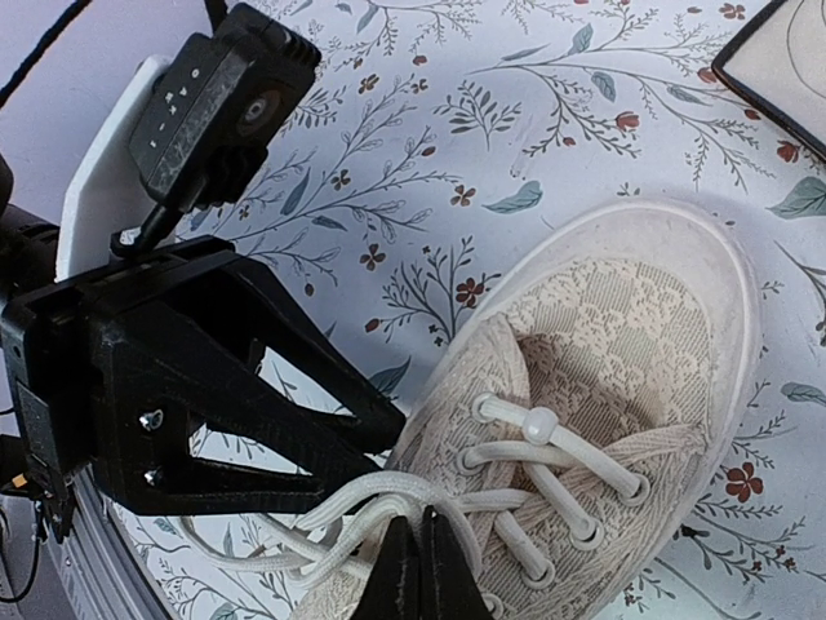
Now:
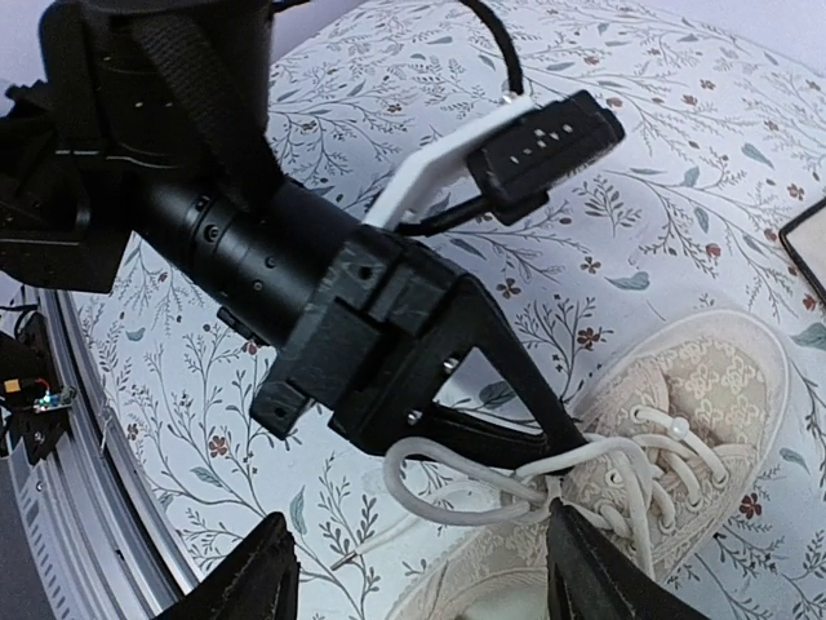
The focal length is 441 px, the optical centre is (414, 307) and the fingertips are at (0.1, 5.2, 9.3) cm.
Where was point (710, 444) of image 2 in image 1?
[623, 430]
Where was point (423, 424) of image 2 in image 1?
[178, 476]
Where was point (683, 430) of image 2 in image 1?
[544, 428]
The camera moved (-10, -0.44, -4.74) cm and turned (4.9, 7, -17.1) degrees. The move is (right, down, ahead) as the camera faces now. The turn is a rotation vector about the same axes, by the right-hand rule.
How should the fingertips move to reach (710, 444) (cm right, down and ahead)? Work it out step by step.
Same point in image 1: (623, 430)
Lens distortion: too large to triangulate
Depth by eye ≈ 16.3 cm
Right of the camera ≈ 13.5 cm
Down from the camera ≈ 6.2 cm
From the fingertips = (right, down, depth) - fingertips = (13.5, 6.2, 16.3) - (0.1, 5.2, 9.3) = (13.4, 1.0, 7.0) cm
Would closing now pinch that exact spot? no
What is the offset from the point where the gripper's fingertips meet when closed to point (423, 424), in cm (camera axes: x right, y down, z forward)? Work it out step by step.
Same point in image 1: (178, 476)
Lens distortion: too large to triangulate
Depth by eye ≈ 14.3 cm
Right of the camera = (x - centre x) × depth / focal length = (423 - 414) × 14.3 / 441 = 0.3 cm
Down from the camera = (y - centre y) × depth / focal length = (424 - 307) × 14.3 / 441 = 3.8 cm
From the fingertips = (right, down, depth) - fingertips = (0.3, 3.8, 14.3) - (0.1, 5.2, 9.3) = (0.2, -1.4, 5.0) cm
Would closing now pinch that exact spot? no
